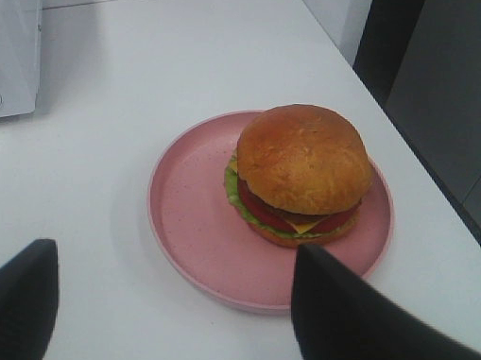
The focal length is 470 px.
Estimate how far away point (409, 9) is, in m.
1.259
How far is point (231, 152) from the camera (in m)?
0.465
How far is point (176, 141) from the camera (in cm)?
44.7
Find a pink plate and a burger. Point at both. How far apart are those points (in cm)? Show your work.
Pink plate: at (209, 244), depth ≈ 39.9 cm
Burger: at (299, 168), depth ≈ 34.3 cm
Offset across the image ≈ 9.0 cm
Depth offset = 39.9 - 34.3 = 5.6 cm
Straight-line distance = √(offset across the image² + depth offset²) = √(9.0² + 5.6²) = 10.6 cm
